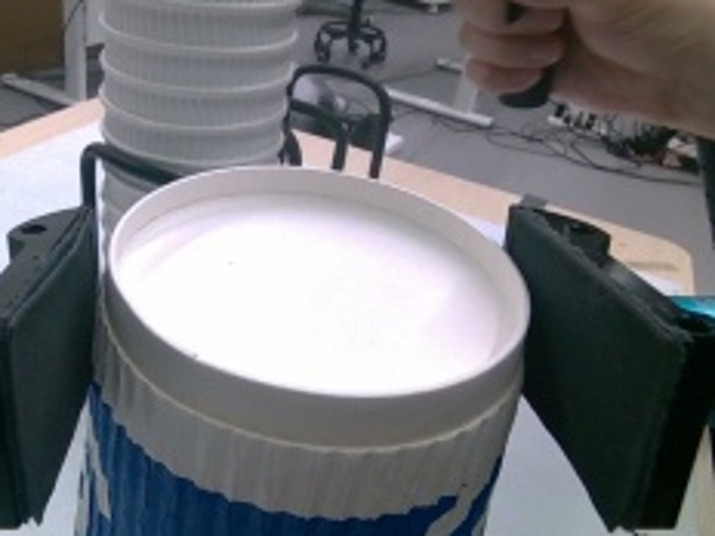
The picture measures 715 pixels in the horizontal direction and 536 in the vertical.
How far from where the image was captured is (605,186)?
8.292 feet

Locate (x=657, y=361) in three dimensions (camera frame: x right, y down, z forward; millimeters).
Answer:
(31, 10, 77)

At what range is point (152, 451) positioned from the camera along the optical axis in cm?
7.9

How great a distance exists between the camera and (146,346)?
0.256 feet

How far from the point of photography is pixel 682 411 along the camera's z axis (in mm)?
76

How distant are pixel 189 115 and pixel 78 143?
0.361m

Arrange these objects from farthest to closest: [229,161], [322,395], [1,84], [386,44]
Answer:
[386,44] > [1,84] > [229,161] > [322,395]

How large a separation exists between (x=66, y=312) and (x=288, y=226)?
38mm

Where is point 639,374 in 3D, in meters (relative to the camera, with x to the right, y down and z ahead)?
(0.030, 0.011, 0.079)

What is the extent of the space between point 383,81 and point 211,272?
10.106 ft

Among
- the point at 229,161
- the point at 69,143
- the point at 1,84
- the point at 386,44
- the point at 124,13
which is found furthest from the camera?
the point at 386,44

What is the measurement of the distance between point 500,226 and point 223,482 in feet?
1.685

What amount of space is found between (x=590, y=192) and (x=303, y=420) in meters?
2.536

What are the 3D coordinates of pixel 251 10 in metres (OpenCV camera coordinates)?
(-0.037, -0.090, 0.228)

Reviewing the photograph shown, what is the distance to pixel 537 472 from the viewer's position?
1.106 ft

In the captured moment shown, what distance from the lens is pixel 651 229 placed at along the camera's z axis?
2293 mm

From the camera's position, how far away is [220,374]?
2.87 inches

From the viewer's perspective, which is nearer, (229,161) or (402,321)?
(402,321)

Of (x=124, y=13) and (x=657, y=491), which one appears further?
(x=124, y=13)

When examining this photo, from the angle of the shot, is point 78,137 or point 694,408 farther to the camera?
point 78,137

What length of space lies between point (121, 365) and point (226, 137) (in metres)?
0.179

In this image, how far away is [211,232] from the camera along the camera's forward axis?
100 millimetres

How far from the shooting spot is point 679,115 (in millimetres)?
325
